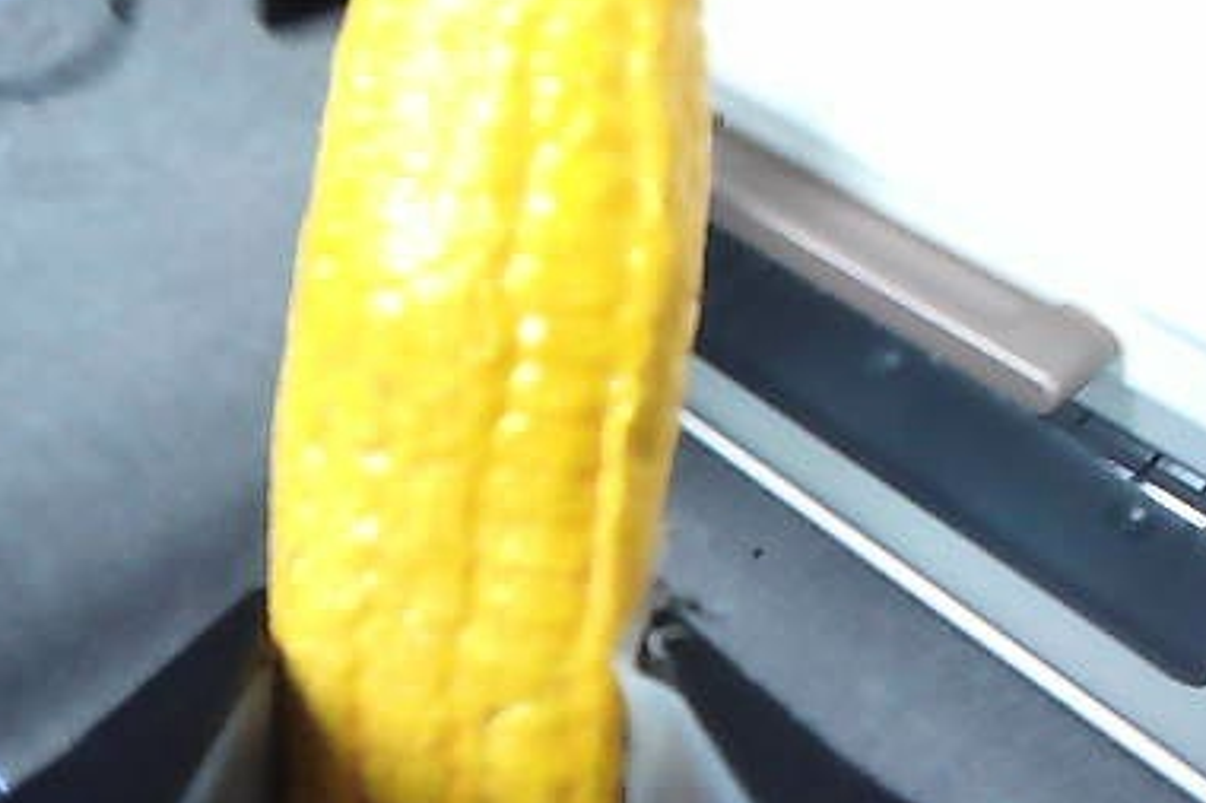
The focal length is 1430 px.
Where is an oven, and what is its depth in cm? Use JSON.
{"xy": [1067, 42], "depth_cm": 37.1}
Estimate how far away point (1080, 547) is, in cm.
39.7
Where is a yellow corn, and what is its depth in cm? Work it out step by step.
Location: (493, 360)
Edge pixels: (274, 446), (666, 470)
Apparent size = sqrt((666 - 274)^2 + (470 - 446)^2) = 393 px
Real size: about 3.2 cm
Distance = focal length * real size / apparent size = 1430 * 3.2 / 393 = 11.6 cm
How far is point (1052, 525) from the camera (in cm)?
40.3
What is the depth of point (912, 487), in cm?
44.3
